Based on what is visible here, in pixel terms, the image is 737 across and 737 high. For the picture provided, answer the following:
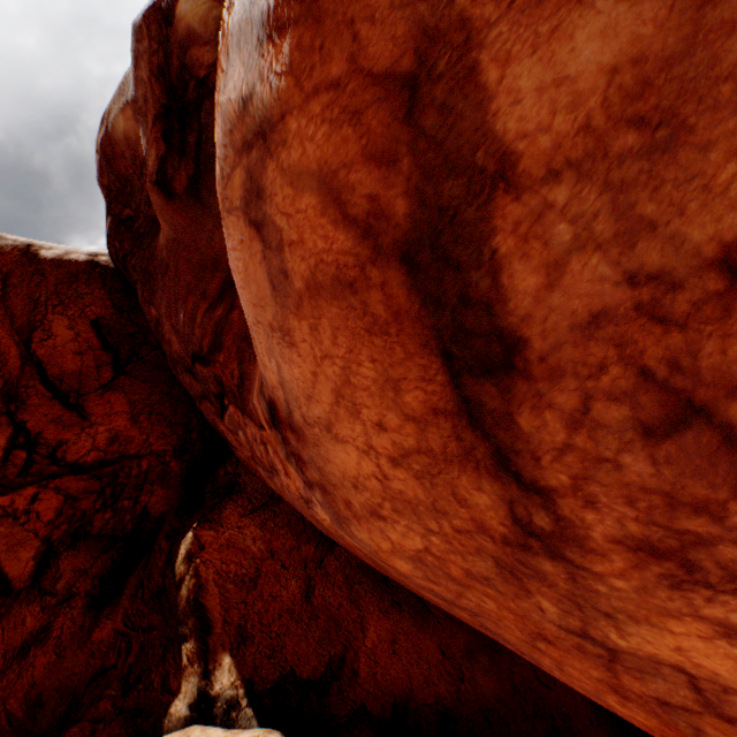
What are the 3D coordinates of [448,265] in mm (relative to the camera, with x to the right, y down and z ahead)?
(492, -633, 2264)

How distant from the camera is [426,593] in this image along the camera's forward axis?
4754mm

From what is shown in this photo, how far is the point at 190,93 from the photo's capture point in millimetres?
6020

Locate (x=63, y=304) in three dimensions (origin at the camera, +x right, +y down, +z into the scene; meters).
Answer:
(-9.47, -1.99, 11.45)

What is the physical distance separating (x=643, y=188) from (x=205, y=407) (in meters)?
8.96

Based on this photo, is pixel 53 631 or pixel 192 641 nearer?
pixel 192 641

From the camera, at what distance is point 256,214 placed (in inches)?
128

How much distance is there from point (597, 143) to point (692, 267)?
894 millimetres

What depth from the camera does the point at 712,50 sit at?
6.84ft

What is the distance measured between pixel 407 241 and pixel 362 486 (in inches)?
98.2

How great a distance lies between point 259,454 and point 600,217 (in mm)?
5742

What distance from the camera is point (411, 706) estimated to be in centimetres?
683

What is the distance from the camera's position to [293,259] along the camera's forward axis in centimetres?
306

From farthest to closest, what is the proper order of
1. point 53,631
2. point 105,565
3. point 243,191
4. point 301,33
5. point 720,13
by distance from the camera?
point 105,565 > point 53,631 > point 243,191 > point 301,33 > point 720,13

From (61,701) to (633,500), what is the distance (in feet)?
38.0

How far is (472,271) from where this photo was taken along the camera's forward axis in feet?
7.33

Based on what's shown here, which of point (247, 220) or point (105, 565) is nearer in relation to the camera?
point (247, 220)

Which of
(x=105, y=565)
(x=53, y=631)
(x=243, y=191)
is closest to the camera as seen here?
(x=243, y=191)

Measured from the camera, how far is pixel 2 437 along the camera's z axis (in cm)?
984

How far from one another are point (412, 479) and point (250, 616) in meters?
7.07

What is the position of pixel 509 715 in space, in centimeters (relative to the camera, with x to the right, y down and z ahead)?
(274, 675, 716)

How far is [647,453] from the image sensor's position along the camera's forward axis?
188 cm

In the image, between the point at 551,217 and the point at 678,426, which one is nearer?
the point at 678,426
